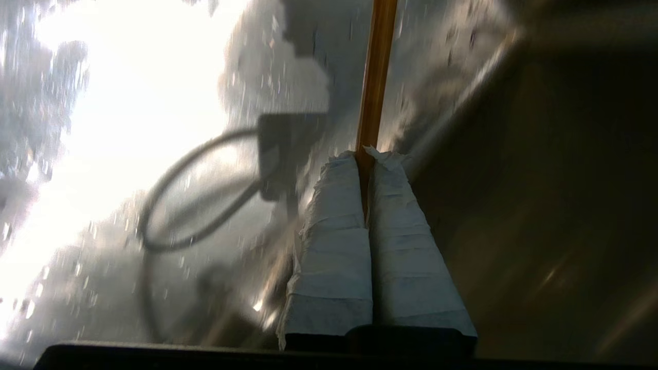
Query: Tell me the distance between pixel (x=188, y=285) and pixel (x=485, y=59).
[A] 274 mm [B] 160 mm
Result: A
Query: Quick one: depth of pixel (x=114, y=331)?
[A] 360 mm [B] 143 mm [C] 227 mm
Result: C
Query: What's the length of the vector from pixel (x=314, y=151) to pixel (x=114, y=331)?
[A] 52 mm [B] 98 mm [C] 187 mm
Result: C
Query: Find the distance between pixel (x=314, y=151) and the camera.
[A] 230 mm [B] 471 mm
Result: A
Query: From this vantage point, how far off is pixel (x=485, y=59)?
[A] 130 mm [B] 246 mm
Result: B
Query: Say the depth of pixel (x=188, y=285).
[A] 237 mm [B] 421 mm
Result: A
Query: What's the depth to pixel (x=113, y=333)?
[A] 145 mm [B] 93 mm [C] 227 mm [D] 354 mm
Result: C
